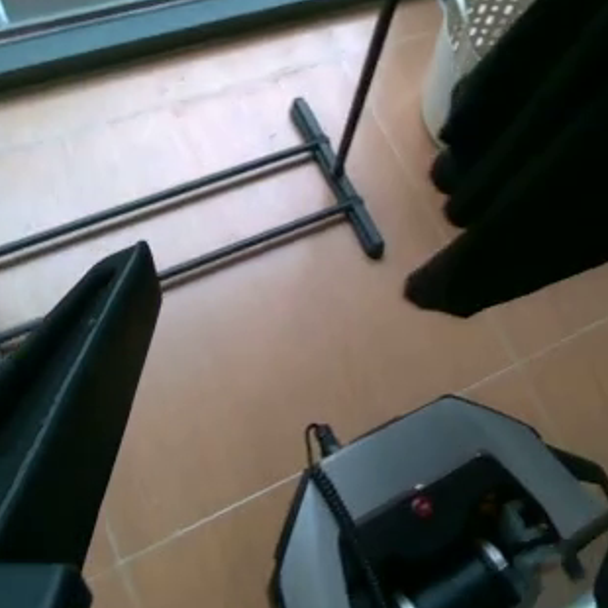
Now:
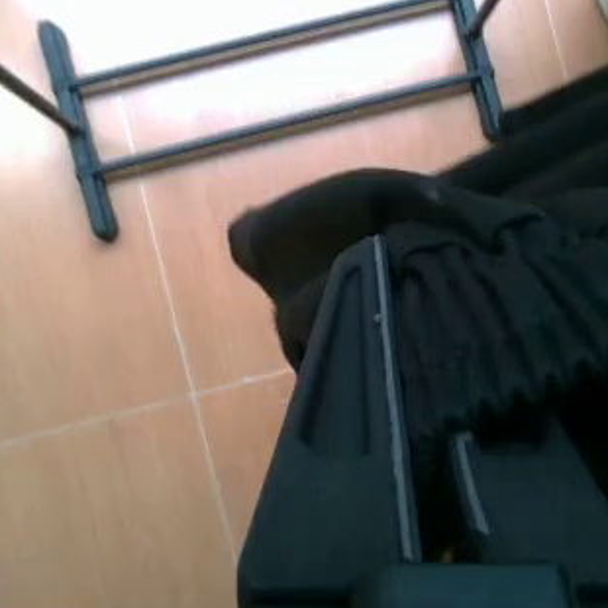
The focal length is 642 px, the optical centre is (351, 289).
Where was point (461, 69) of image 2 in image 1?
[333, 202]
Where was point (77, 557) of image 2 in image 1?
out of view
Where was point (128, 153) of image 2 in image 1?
[23, 320]
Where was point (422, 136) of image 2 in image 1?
[312, 262]
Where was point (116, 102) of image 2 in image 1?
[10, 275]
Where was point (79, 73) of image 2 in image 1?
out of view
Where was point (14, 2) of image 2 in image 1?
out of view
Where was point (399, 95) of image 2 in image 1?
[283, 230]
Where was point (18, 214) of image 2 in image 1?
out of view
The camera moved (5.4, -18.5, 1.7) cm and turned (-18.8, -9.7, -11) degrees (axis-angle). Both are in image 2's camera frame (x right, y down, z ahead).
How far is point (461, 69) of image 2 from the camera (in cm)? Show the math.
Same point in image 1: (333, 202)
Lens distortion: small
Corrected for the turn = (333, 202) rotated by (18.8, 9.7, 11) degrees = (488, -24)
Shift in y = -24 - 69 = -93 px
Pixels from centre = -24 - 289 = -313 px
Depth = (focal length × move down - pixels from centre × move ahead) / shift = (642 × (-18.5) - (-313) × 1.7) / (-93) = (-11877 - (-532.1)) / (-93) = -11344.9 / (-93) = 122.0 cm
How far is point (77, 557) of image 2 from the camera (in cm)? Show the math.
Same point in image 1: out of view, so can't triangulate
Estimated depth ≈ 115.2 cm
